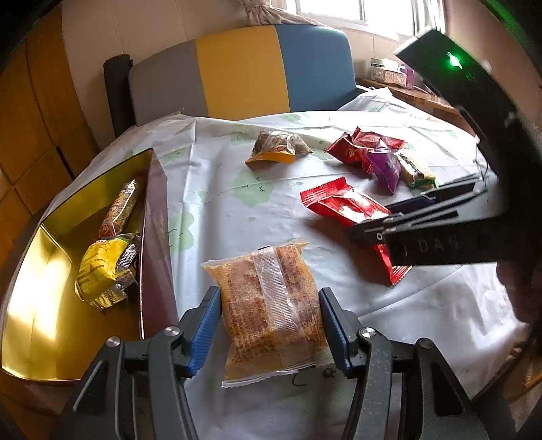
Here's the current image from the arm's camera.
### Find the depth of the spot at (297, 163). Answer in cm. Leave out the unit.
26.0

### Need depth of the spot at (202, 182) from the camera. Answer in cm. Leave out the unit.
25.8

### Which has the larger distance to the camera, the spot at (420, 212) or the spot at (284, 75)?
spot at (284, 75)

### From where this photo was taken, how far away is the spot at (205, 159)? Answer in cm. Leave out the unit.
29.8

### What's the distance to the spot at (92, 271) from the camera position? Answer in cm. Leave out the unit.
10.4

### Tell me the distance between the camera and the spot at (258, 398). Answer in cm. Leave out the unit.
9.6

### What's the straight distance from the spot at (258, 398) over to the spot at (420, 212)? Answer in cm. Leave out the unit.
14.1

### Tell me how far it is between the spot at (205, 159) and the spot at (202, 182). Answer in cm. Leave out the unit.
6.3

